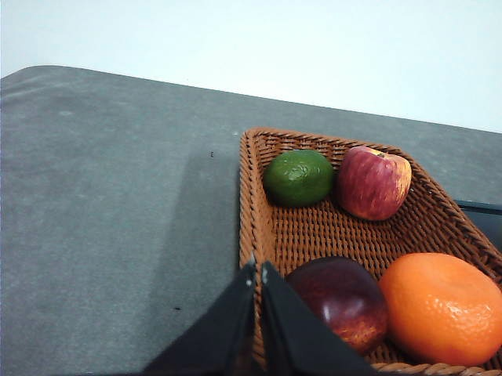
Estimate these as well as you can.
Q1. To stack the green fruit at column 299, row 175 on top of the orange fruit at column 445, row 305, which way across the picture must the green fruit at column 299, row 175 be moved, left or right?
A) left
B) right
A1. B

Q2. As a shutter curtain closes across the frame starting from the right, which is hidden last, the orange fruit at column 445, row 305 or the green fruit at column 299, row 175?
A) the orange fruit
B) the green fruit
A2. B

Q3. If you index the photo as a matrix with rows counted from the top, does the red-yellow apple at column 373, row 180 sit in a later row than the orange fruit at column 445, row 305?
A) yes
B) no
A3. B

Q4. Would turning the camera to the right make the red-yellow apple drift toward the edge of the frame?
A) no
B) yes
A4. A

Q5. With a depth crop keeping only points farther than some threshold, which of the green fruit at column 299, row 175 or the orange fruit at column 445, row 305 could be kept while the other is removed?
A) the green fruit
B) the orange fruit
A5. A

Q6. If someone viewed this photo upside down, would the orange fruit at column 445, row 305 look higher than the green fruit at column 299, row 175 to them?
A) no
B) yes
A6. B

